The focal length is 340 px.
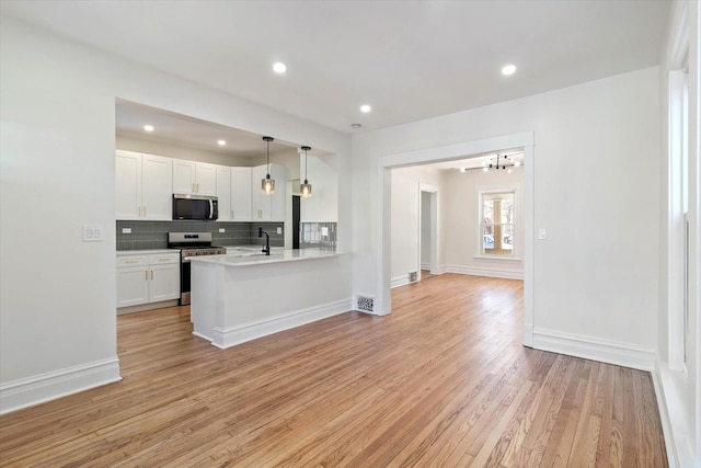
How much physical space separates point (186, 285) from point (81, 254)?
9.91 ft

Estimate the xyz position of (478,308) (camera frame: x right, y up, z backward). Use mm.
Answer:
(1992, -1163, -5301)

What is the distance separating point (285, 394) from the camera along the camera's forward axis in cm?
265

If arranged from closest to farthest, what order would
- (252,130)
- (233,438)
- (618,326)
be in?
(233,438) < (618,326) < (252,130)

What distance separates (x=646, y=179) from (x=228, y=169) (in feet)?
20.0

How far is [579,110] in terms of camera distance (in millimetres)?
3377

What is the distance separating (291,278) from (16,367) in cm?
261

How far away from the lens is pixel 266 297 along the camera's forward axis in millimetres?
4109

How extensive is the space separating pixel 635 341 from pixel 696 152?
8.38 feet

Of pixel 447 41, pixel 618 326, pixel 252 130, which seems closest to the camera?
pixel 447 41

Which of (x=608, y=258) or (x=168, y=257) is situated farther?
(x=168, y=257)

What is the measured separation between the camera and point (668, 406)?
2.05m

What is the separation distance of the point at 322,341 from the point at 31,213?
2.79 m

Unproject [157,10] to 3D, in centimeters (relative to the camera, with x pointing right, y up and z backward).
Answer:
(-129, 149, -227)

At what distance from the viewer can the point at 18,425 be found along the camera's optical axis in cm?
222

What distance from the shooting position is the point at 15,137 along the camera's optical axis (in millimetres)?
2420

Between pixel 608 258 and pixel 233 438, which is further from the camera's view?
pixel 608 258

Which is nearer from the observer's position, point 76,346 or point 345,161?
point 76,346

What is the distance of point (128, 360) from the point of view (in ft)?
10.8

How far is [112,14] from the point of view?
233 cm

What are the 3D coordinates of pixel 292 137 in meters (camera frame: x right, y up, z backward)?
(-0.75, 1.25, -4.41)

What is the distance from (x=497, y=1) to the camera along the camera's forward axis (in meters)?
2.15

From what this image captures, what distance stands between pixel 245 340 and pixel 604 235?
385 centimetres
